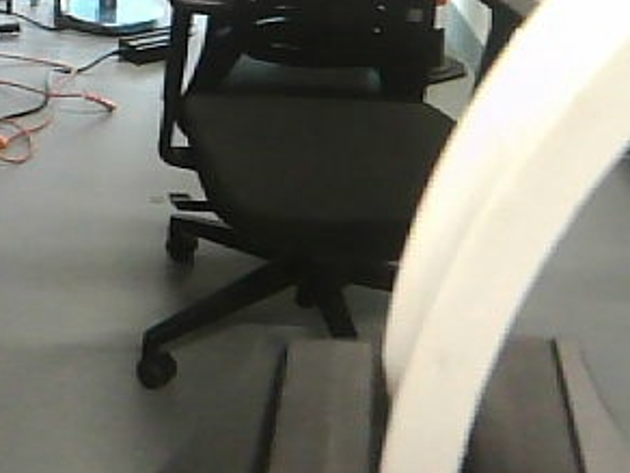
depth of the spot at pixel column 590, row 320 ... 208.0 cm
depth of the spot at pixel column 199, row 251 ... 210.4 cm
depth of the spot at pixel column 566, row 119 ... 7.6 cm
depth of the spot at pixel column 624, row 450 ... 8.9 cm
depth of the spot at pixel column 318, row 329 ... 194.8 cm
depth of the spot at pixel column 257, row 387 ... 9.7 cm
